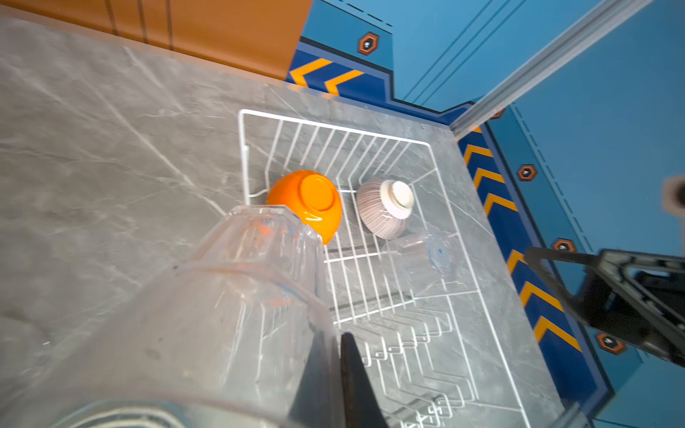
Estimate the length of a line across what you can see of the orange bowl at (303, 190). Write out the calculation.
Actual span: about 10.0 cm
Opposite edges: (280, 179), (340, 221)
Span in the image = sqrt((340 - 280)^2 + (221 - 179)^2) = 73 px
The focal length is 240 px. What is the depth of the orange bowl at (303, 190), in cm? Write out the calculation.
Depth = focal length * actual span / span in the image = 240 * 10.0 / 73 = 32.9 cm
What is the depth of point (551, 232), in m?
0.608
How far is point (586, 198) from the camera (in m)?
0.555
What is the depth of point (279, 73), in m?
0.502
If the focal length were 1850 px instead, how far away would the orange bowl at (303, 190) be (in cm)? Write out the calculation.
Depth = focal length * actual span / span in the image = 1850 * 10.0 / 73 = 253.4 cm
